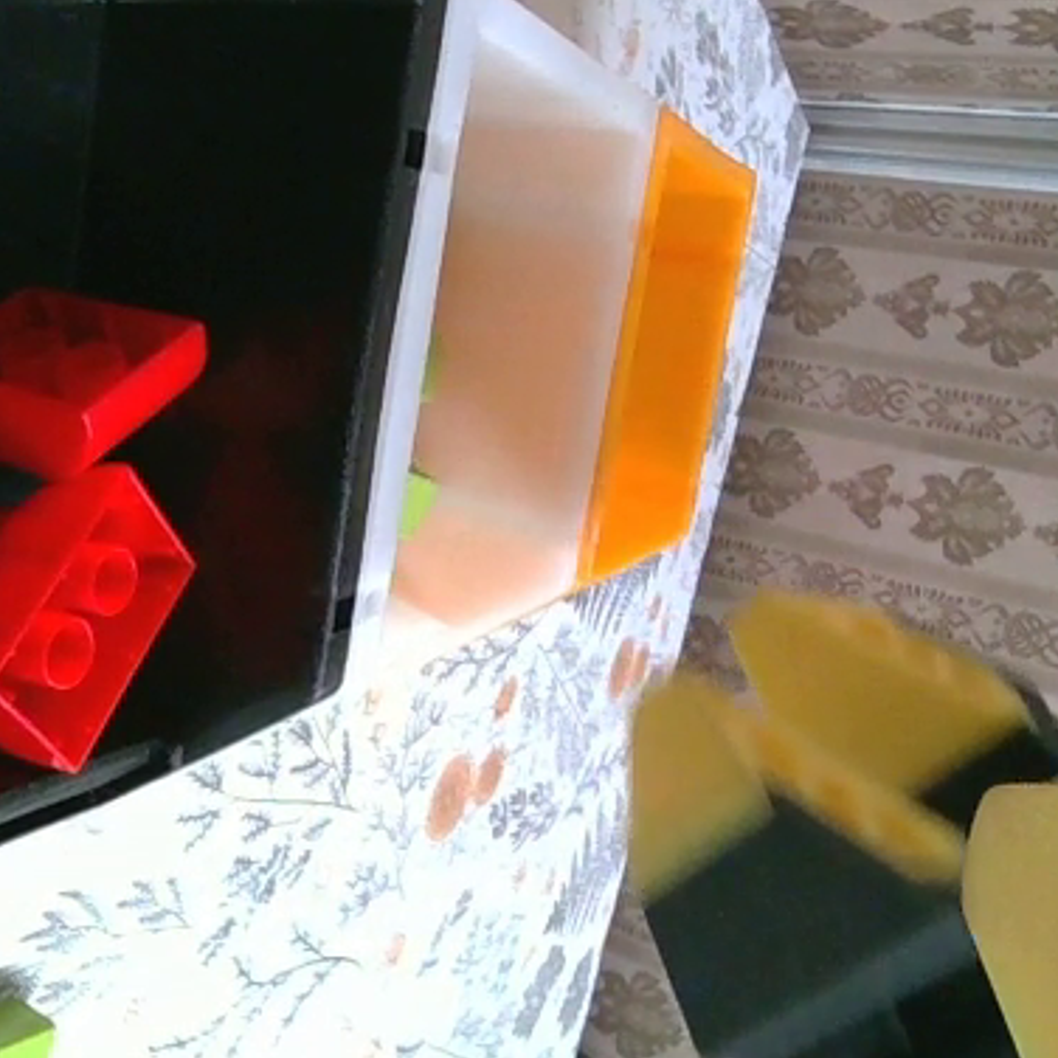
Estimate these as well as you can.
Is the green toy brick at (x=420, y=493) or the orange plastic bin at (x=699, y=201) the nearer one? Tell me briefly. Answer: The green toy brick.
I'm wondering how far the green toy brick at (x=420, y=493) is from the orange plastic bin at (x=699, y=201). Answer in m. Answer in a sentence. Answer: The distance is about 0.164 meters.
